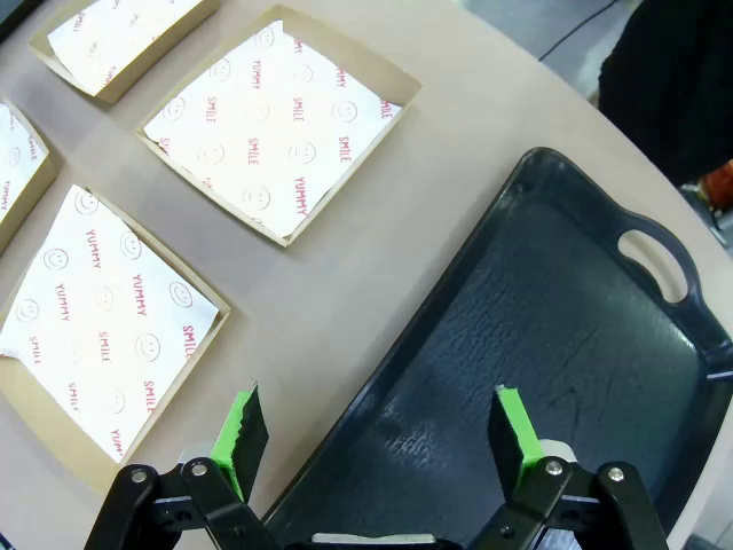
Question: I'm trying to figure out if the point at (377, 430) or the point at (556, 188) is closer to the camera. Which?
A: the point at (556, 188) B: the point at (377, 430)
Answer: B

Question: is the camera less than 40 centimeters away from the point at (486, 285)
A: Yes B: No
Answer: A

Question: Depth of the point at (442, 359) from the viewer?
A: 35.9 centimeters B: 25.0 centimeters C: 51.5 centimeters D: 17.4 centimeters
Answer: B

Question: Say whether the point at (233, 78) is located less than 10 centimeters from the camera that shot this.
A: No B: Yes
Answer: A

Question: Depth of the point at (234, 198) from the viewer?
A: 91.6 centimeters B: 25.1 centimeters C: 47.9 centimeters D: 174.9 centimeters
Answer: B

